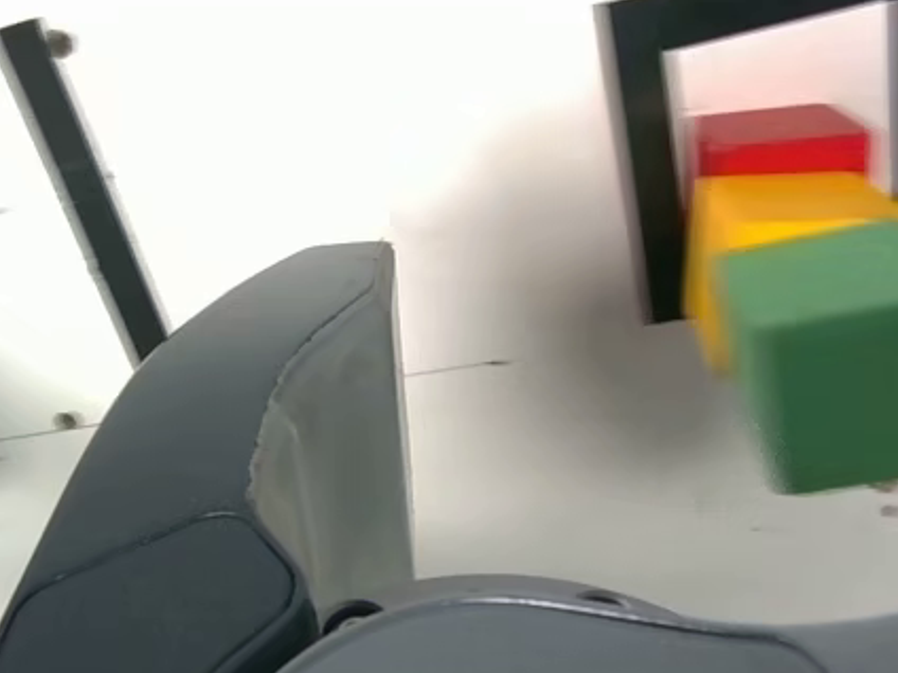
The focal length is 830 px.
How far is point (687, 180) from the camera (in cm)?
26.1
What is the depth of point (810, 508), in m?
0.306
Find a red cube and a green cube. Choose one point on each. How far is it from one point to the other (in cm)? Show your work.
Red cube: at (793, 138), depth ≈ 21.7 cm
Green cube: at (858, 326), depth ≈ 15.5 cm
Offset in the image plane ≈ 5.3 cm
Depth offset = 21.7 − 15.5 = 6.2 cm
Distance = √(offset in the image plane² + depth offset²) = √(5.3² + 6.2²) = 8.2 cm
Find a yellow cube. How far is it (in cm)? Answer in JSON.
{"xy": [740, 212], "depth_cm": 19.8}
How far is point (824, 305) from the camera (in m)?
0.158
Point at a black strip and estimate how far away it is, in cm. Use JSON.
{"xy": [20, 43], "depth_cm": 27.3}
